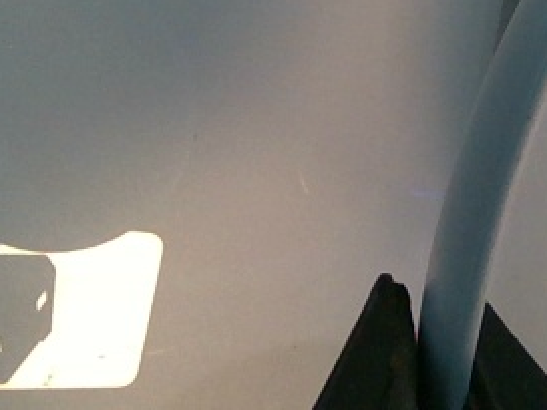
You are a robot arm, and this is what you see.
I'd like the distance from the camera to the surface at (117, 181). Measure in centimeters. 31.7 cm
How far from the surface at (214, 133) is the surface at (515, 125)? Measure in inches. 10.1 in
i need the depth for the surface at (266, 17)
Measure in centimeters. 33.7 cm
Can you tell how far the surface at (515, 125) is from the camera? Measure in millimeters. 82 mm
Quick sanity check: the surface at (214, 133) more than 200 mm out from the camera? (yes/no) Yes
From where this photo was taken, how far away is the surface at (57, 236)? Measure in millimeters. 308 mm
